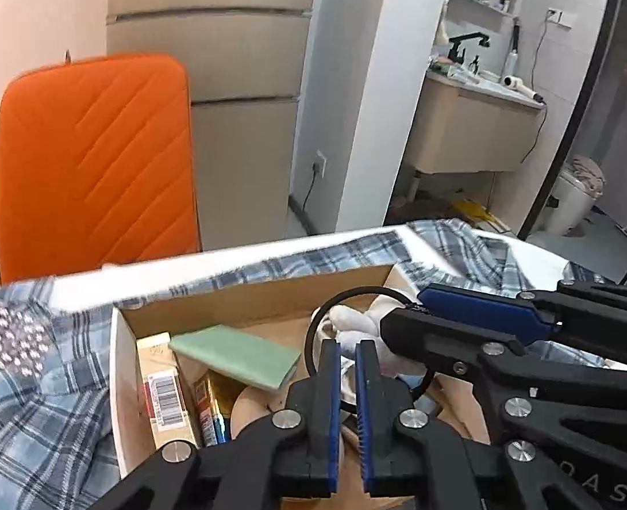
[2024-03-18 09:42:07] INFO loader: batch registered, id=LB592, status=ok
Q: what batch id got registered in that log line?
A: the batch id is LB592.
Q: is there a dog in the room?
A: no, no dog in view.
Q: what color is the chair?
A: the chair is bright orange.
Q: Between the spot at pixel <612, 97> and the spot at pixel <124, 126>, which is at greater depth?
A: The spot at pixel <612, 97> is more distant.
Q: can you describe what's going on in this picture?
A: a black and blue gripper is reaching over an open cardboard box holding small cartons, a pale green block and some other items. the box sits on a table with a plaid cloth, and there's a chair and some cabinet-like panels behind it. on the right you can see into a bathroom with a sink and a toilet.
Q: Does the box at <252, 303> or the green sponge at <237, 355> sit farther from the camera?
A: The box, I'd say.
